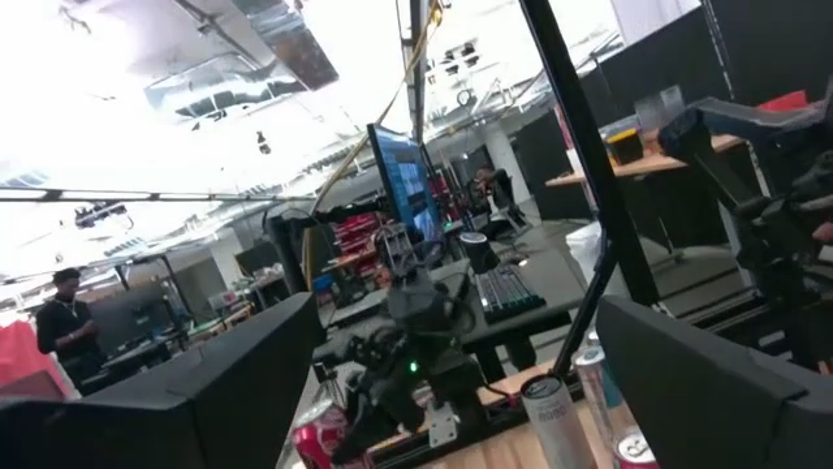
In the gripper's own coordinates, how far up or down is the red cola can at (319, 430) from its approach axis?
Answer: 307 millimeters down.
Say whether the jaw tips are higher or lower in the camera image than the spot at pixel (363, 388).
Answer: Higher.
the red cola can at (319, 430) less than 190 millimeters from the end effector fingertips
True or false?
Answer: False.
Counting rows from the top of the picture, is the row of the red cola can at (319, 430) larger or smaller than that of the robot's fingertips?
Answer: Larger.
